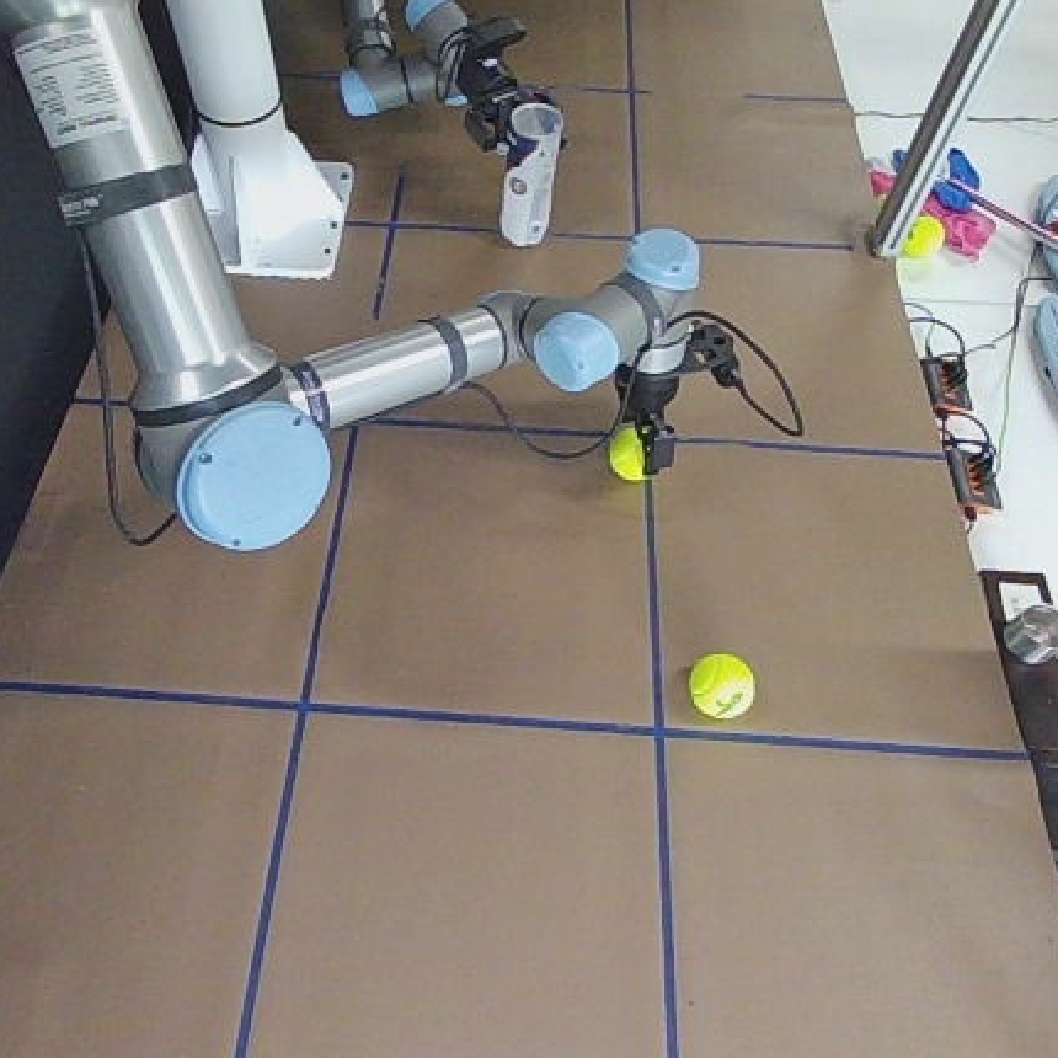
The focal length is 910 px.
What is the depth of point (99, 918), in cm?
90.5
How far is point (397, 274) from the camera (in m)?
1.417
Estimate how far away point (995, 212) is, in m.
1.636
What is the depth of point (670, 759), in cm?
99.2
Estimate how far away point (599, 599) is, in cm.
110.2
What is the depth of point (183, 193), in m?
0.628
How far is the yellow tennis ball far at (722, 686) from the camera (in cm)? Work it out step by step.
Actual size ≈ 6.7 cm
Opposite edges: (690, 686), (754, 686)
Apparent size = 754 - 690 = 64 px
Distance = focal length * actual size / apparent size = 910 * 6.7 / 64 = 95.3 cm
